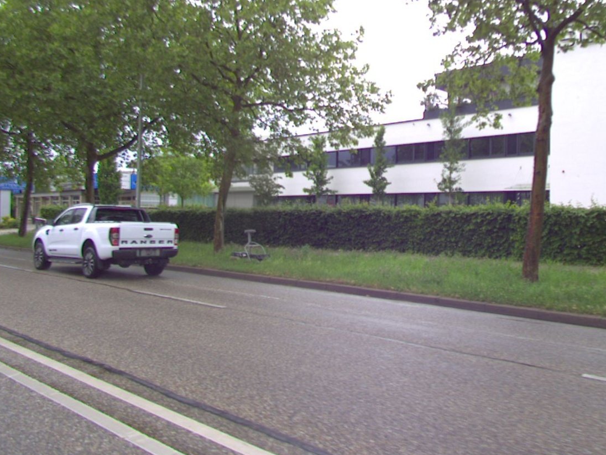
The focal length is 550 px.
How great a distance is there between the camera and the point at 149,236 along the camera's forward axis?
1278cm

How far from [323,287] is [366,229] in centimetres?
772

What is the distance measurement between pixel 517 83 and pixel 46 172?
32176mm

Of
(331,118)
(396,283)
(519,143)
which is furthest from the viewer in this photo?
(519,143)

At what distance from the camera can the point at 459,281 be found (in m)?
11.1

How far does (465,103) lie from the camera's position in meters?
34.1

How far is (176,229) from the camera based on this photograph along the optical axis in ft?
43.4

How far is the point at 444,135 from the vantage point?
3471 cm

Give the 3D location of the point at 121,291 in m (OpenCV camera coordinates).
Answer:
(-3.61, 1.24, 11.84)

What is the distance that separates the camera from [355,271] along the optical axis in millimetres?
13157

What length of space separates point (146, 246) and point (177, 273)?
1781 millimetres

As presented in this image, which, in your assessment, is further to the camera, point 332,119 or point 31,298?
point 332,119

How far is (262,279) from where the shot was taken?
1419cm

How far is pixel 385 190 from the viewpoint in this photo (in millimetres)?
36389

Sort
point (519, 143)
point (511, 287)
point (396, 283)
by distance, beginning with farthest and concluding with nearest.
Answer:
point (519, 143)
point (396, 283)
point (511, 287)

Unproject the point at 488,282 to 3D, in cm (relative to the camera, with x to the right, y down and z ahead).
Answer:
(373, 109, 1075)

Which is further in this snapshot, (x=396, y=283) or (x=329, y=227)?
(x=329, y=227)

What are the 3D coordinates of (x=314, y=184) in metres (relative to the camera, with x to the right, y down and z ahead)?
(0.94, -3.14, 41.17)

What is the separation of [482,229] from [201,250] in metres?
8.37

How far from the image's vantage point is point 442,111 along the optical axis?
117 ft

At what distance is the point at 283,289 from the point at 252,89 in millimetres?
10075

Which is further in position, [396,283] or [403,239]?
[403,239]

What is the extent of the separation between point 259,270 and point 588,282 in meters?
8.22
